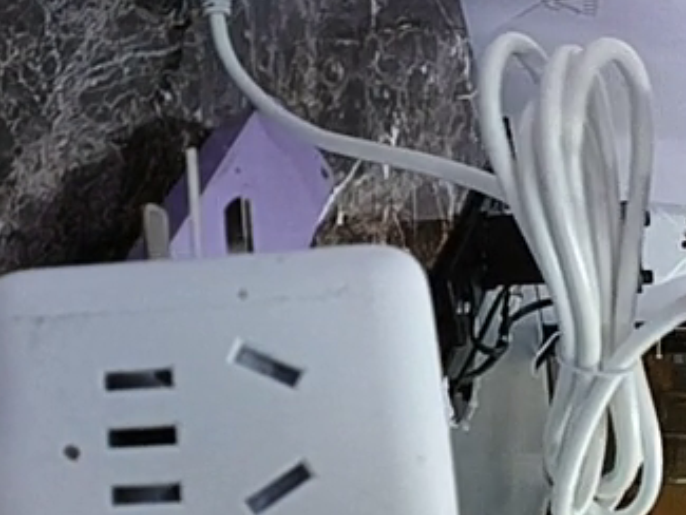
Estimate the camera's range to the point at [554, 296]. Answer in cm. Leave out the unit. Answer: 20.3
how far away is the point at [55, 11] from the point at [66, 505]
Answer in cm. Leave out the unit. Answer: 20.3
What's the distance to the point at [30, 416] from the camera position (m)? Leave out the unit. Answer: 0.073
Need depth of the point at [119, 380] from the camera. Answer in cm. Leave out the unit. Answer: 7.5
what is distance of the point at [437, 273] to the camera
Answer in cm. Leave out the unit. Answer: 56.0
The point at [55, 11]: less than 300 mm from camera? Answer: Yep
